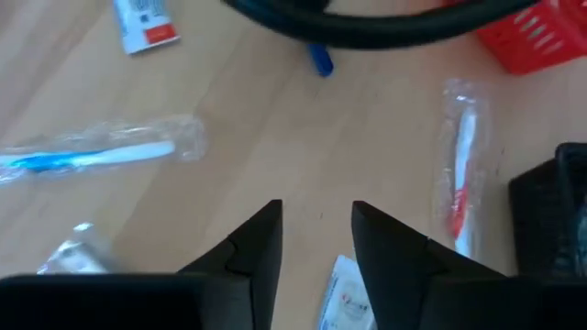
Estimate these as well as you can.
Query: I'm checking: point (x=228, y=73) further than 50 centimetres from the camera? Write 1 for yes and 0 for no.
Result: 0
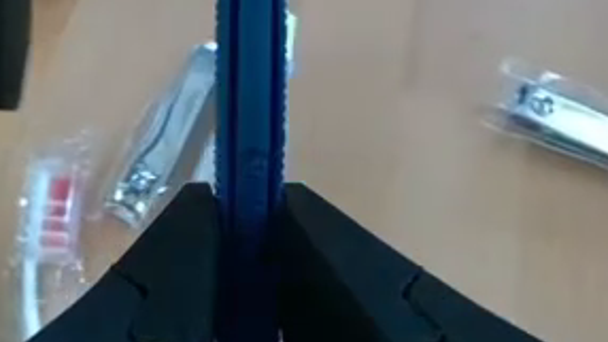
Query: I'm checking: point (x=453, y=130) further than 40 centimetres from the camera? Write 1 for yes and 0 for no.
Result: 0
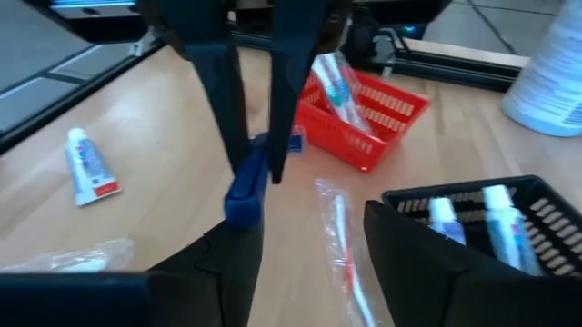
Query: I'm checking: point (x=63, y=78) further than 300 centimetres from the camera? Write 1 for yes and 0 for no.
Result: 0
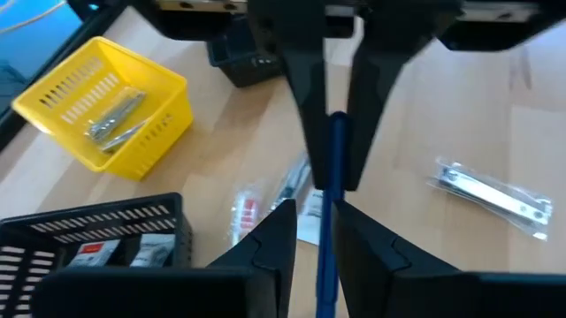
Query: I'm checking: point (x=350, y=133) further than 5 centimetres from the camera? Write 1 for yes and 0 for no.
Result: 1
